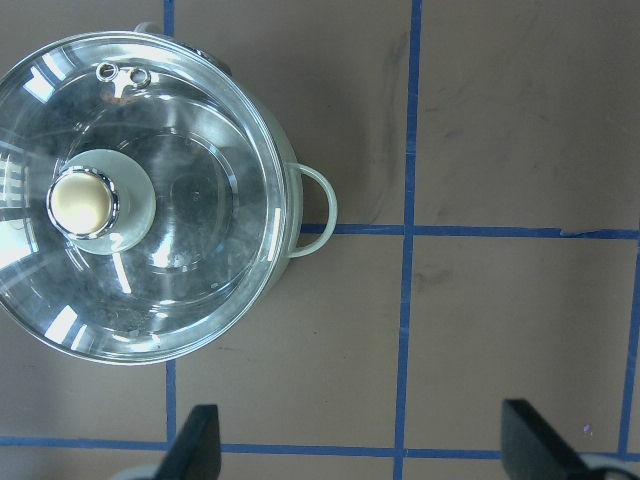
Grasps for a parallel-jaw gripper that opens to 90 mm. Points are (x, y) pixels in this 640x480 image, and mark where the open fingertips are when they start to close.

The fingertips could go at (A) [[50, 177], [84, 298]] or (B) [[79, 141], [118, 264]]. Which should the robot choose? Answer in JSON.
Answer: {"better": "B", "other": "slips"}

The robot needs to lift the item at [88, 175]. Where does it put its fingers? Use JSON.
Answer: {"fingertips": [[95, 133], [104, 268]]}

